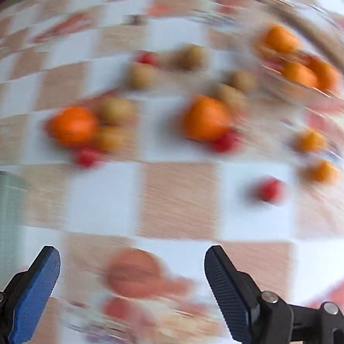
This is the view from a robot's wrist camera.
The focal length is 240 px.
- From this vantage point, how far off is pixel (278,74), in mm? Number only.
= 182
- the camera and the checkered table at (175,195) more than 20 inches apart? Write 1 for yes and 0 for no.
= 0
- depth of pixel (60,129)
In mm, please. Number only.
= 184
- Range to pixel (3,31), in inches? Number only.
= 11.7
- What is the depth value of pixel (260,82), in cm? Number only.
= 20.4
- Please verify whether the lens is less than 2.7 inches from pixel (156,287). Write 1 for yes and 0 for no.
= 0
